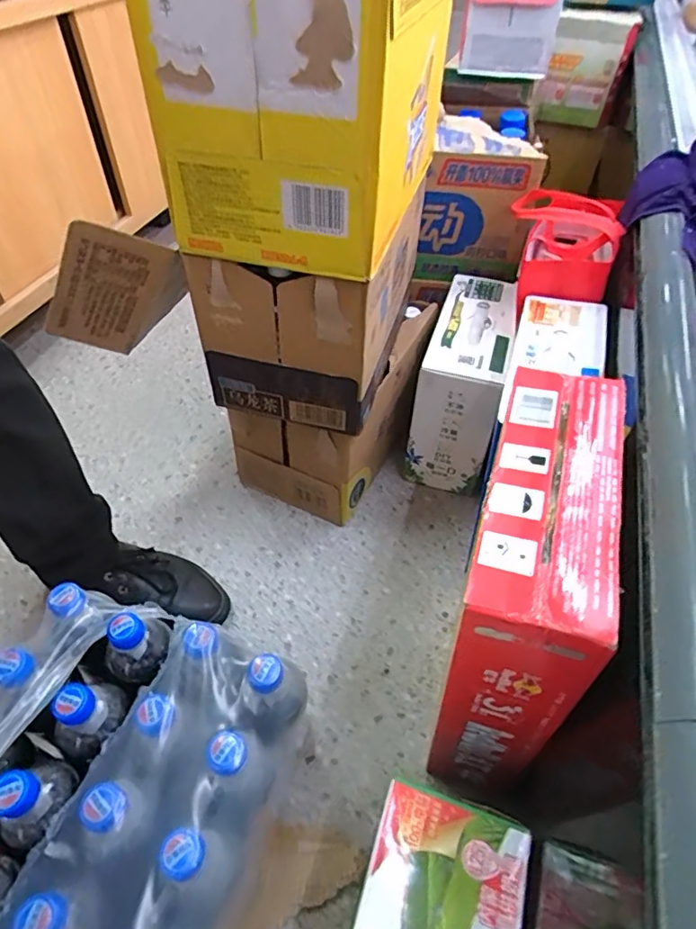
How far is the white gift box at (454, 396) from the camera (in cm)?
89.9
